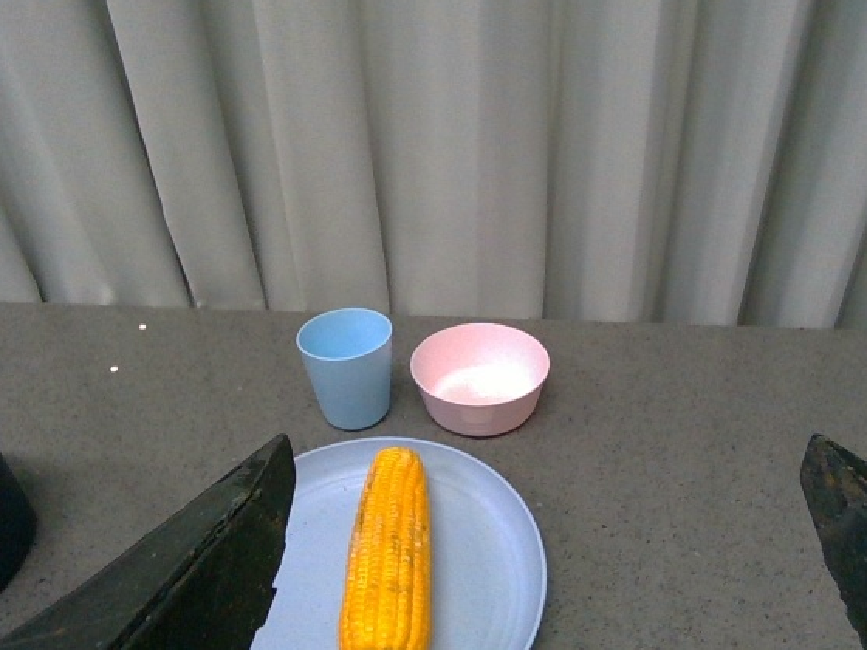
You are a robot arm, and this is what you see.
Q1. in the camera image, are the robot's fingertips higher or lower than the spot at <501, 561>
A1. The robot's fingertips are higher in the camera image.

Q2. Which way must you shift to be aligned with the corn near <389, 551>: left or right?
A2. left

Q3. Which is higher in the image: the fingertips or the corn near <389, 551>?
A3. In the image, the fingertips appear higher than the corn near <389, 551>.

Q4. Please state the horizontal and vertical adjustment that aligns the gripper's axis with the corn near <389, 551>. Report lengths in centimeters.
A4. You'd move 6.5 centimeters left and 23.3 centimeters down.

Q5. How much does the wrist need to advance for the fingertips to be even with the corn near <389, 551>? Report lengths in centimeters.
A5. The corn near <389, 551>: 16.6 centimeters.

